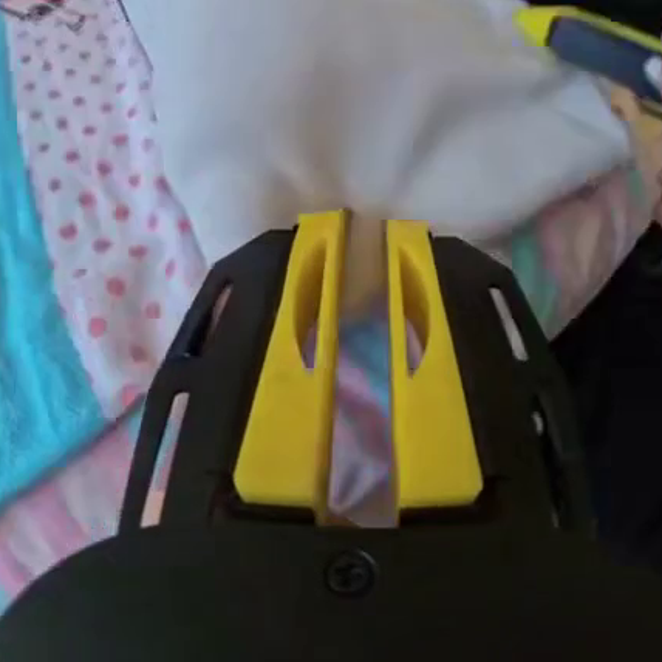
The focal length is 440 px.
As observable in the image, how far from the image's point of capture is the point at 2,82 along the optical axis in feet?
0.832

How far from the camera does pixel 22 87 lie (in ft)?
0.842

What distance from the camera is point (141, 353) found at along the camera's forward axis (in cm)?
21.6

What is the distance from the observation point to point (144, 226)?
235 mm

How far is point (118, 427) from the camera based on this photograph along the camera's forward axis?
0.208m

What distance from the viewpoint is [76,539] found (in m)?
0.189

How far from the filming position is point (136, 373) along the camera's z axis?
21.2 centimetres

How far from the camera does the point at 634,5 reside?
0.379 metres

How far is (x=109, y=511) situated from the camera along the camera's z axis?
19.7cm
